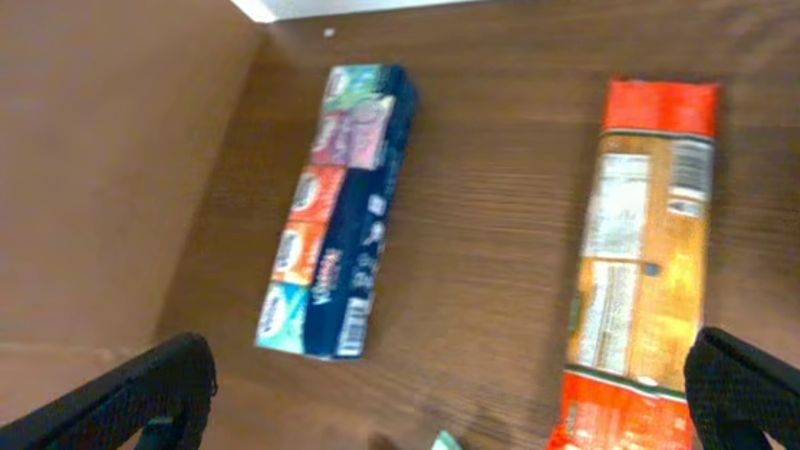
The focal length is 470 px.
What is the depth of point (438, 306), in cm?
39.9
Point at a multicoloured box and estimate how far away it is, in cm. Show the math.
Location: (341, 213)
Edges: (306, 356), (370, 65)
Span in the image = sqrt((370 - 306)**2 + (356 - 65)**2) = 298 px
Physical span ~ 26.2 cm
Depth = focal length * physical span / span in the image = 470 * 26.2 / 298 = 41.3 cm
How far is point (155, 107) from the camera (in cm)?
48.9
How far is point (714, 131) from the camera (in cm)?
37.4
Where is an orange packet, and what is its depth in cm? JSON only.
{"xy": [661, 278], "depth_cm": 31.5}
